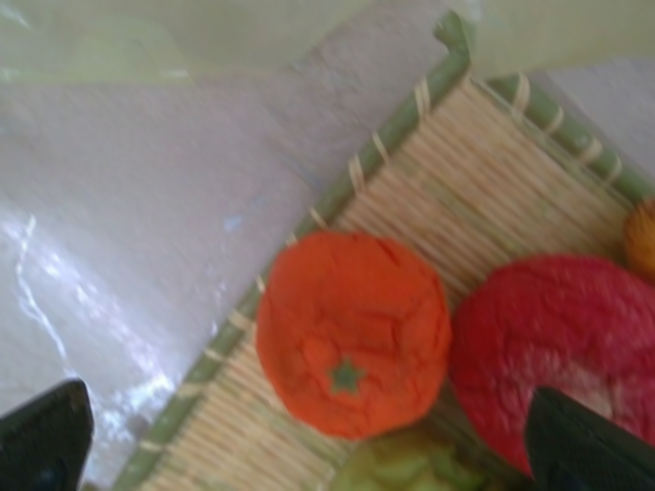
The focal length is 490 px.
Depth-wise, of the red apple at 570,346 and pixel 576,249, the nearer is the red apple at 570,346.
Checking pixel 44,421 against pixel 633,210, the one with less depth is pixel 44,421.
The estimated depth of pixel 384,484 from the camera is 0.15 metres.
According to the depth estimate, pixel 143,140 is 0.18 metres from the camera.
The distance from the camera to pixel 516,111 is 0.16 metres.
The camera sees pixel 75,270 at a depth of 0.18 metres.
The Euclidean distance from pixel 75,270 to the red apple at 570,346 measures 0.17 metres.
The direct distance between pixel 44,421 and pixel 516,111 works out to 0.16 metres.
